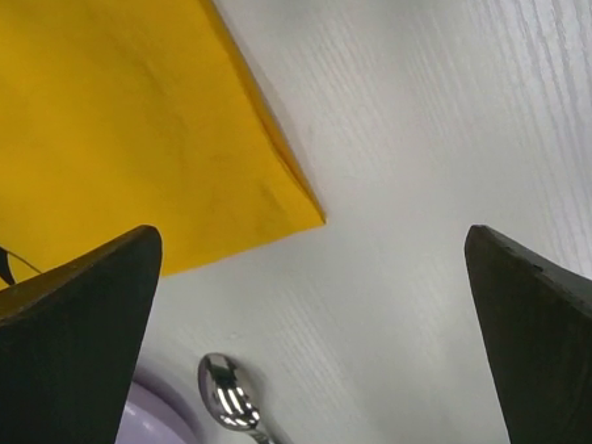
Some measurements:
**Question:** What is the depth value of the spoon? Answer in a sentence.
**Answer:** Measured from the camera, the spoon is 0.347 metres away.

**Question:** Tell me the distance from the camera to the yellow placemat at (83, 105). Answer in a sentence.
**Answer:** The photo places the yellow placemat at a depth of 0.253 metres.

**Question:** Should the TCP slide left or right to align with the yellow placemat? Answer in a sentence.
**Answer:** Measured against the claw, the yellow placemat lies left.

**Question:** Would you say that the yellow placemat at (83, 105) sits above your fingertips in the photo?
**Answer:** Yes.

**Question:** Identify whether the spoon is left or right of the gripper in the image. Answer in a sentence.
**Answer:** The side of the gripper that the spoon is on is the left.

